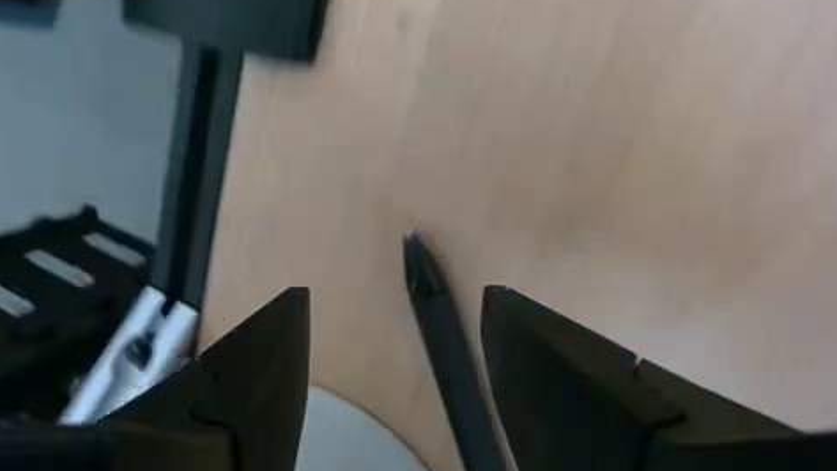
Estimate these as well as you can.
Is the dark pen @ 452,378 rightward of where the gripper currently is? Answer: Yes
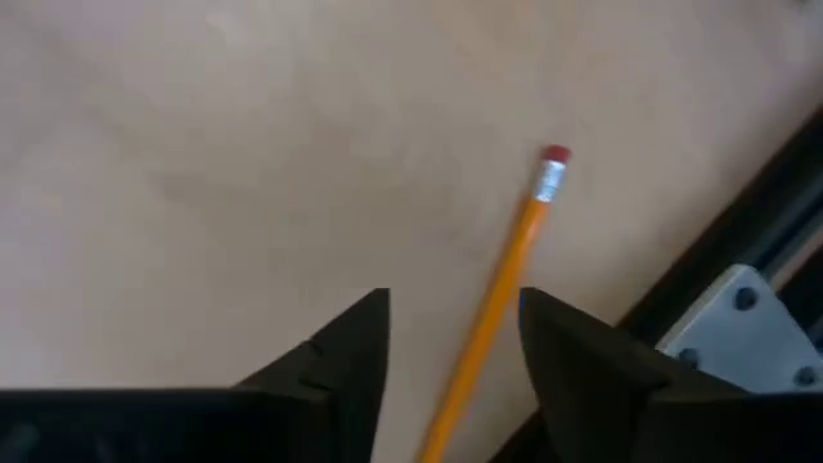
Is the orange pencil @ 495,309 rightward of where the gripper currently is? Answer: Yes
